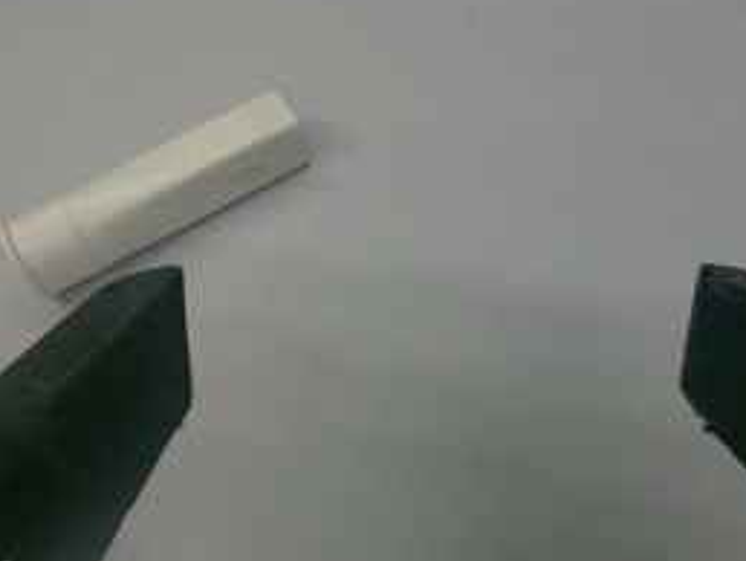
### Give your best guess for how wide the tube is.
~2.3 cm

### Length of the tube (longest side)?
~8.5 cm

